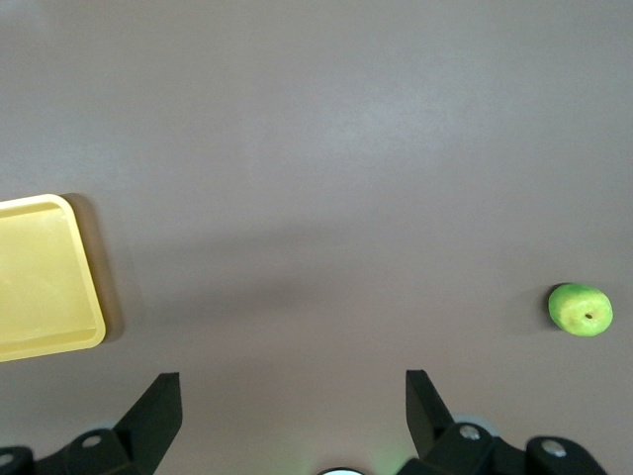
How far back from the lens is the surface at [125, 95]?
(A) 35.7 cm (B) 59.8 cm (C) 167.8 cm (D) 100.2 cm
B
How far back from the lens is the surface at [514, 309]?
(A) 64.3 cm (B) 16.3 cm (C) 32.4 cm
A
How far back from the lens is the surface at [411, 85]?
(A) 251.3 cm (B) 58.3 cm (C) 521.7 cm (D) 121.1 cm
B
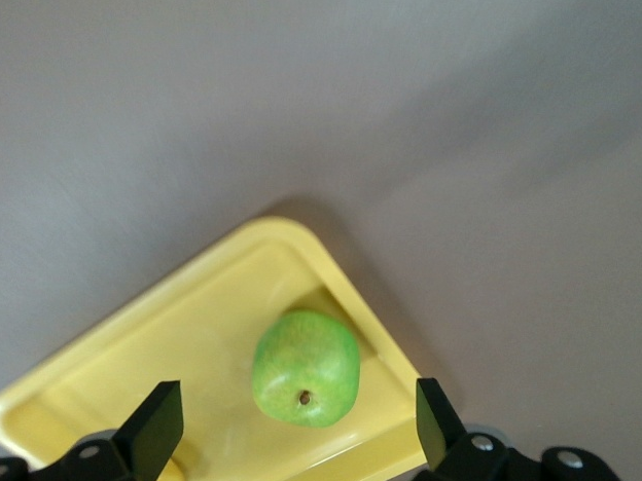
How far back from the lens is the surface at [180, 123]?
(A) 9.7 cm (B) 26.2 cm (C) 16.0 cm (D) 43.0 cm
B
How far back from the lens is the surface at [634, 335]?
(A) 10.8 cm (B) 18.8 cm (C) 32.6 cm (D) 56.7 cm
C
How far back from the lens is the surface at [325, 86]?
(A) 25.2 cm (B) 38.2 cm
A
